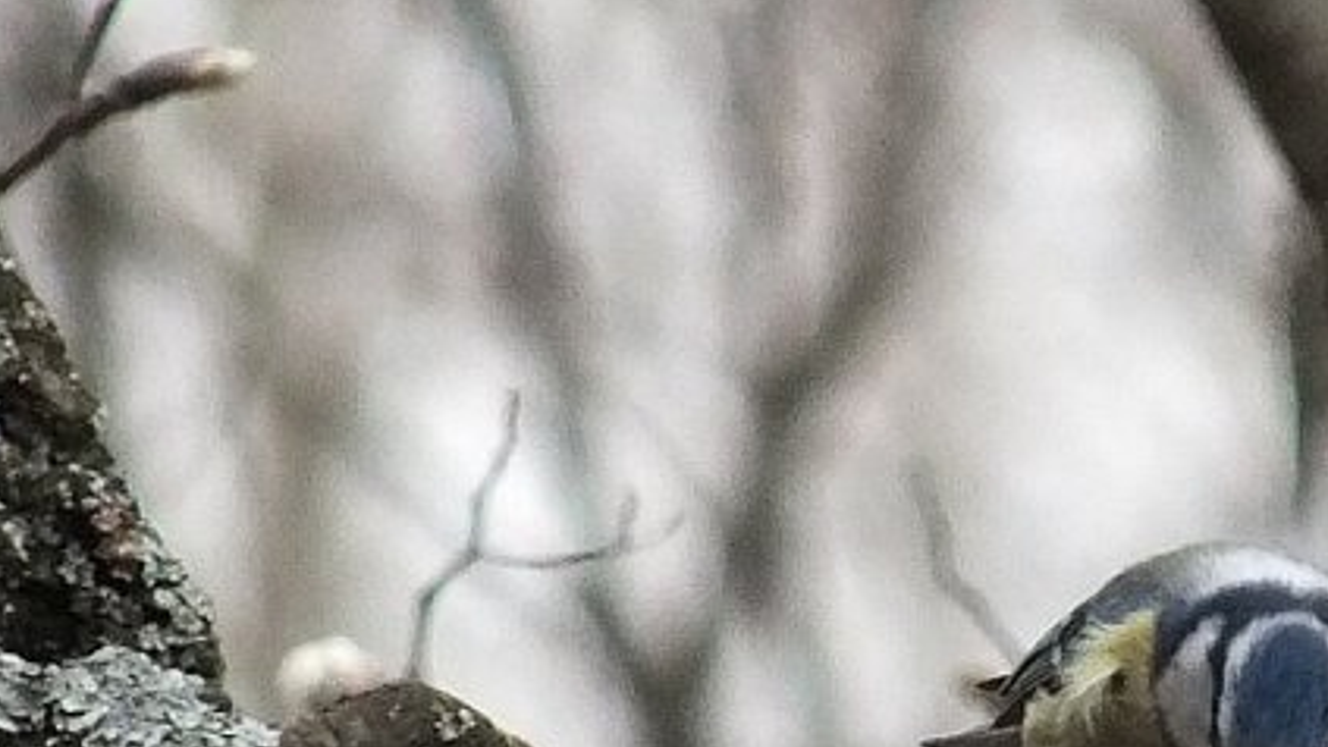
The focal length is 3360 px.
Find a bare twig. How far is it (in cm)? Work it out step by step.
Location: (503, 560)
Edge pixels: (406, 660), (629, 494)
Size in the image = √((629 − 406)² + (660 − 494)²) = 278 px
Actual size ≈ 4.4 cm
Depth = focal length × actual size ÷ size in the image = 3360 × 4.4 ÷ 278 = 53.2 cm
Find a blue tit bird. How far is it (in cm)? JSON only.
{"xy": [1182, 720], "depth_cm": 44.3}
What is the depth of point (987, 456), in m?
0.596
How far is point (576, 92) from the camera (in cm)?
63.1
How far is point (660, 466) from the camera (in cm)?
63.3
